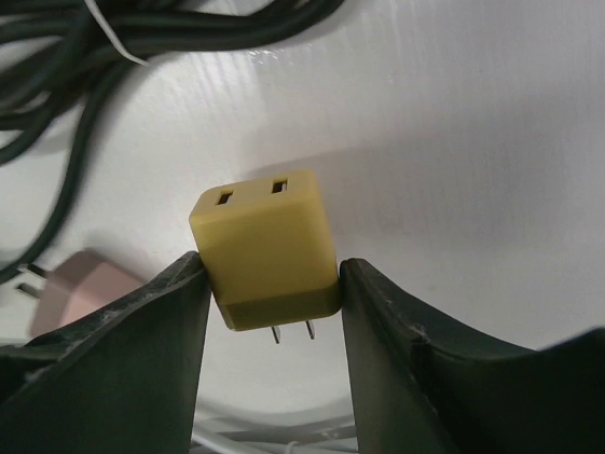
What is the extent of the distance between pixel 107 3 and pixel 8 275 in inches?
5.24

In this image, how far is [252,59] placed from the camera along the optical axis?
153 millimetres

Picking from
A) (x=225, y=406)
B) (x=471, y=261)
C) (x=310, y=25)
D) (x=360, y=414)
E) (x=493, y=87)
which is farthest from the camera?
(x=225, y=406)

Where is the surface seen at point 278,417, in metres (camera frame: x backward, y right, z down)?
(-0.217, -0.012, 0.097)

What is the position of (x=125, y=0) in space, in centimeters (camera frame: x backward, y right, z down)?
(-12.9, -5.6, -7.2)

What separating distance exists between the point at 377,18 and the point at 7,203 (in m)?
0.18

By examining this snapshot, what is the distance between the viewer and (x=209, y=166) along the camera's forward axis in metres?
0.17

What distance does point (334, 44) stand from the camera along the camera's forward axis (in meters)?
0.15

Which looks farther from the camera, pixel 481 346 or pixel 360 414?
pixel 360 414

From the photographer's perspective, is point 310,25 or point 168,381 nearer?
point 168,381

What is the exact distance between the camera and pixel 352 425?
206mm

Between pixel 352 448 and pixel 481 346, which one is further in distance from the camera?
pixel 352 448

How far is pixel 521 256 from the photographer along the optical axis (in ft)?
0.56

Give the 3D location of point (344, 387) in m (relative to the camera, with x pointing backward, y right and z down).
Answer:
(-0.206, 0.020, 0.077)

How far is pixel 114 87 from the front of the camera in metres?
0.15

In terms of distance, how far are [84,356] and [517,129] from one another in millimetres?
153

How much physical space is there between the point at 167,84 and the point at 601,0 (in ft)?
0.49

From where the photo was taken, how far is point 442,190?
16.5 centimetres

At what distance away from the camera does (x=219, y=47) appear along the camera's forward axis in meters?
0.14

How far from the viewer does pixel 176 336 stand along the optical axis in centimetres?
9.5

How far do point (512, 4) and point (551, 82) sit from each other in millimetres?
30

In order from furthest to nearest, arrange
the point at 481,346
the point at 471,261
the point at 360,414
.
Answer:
the point at 471,261 > the point at 360,414 > the point at 481,346

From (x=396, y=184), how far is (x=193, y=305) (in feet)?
0.30
